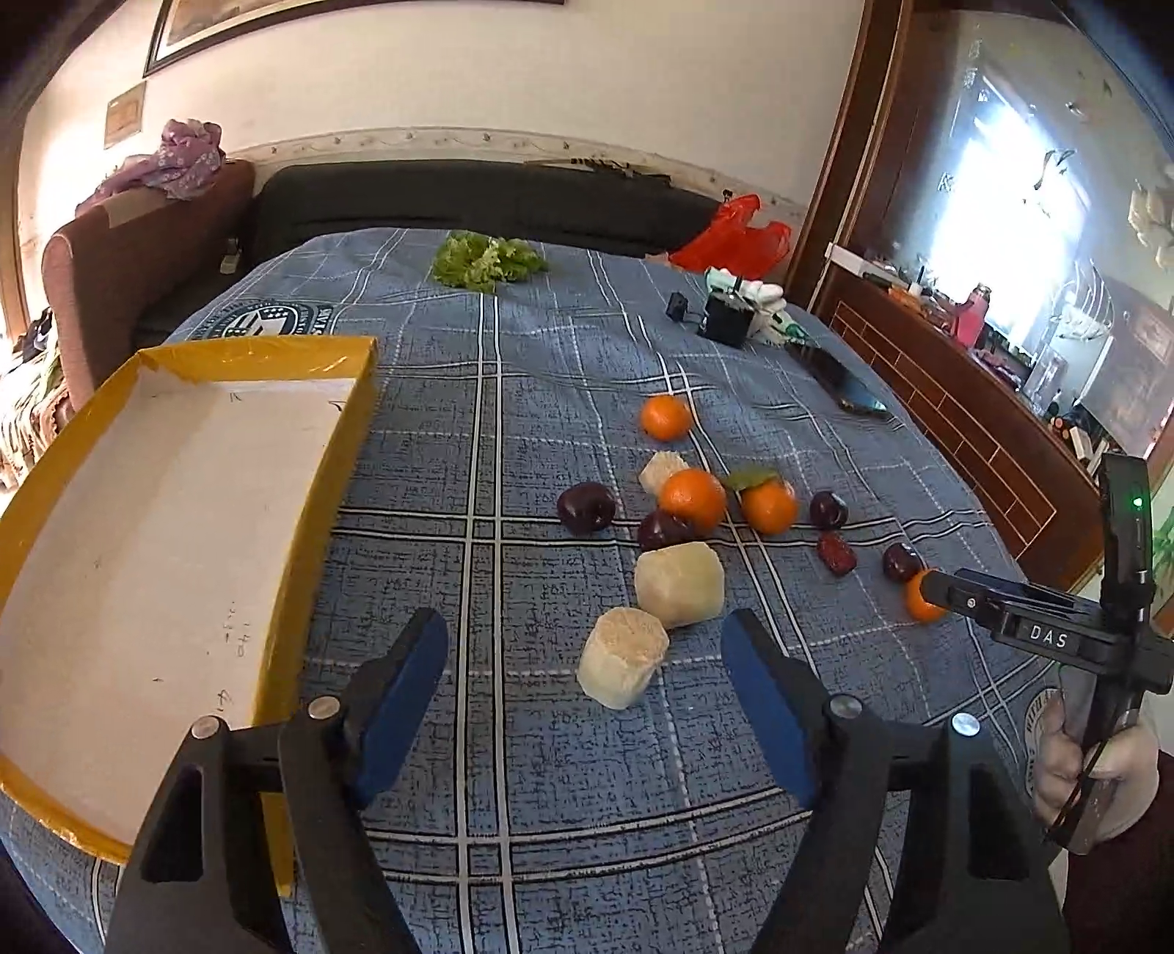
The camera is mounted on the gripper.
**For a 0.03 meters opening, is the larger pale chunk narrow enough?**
No

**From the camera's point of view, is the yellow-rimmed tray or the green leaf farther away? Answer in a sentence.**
My answer is the green leaf.

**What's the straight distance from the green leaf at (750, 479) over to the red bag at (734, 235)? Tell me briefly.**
1.099 meters or so.

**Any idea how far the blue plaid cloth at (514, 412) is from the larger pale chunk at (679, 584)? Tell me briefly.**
Looks like 0.175 meters.

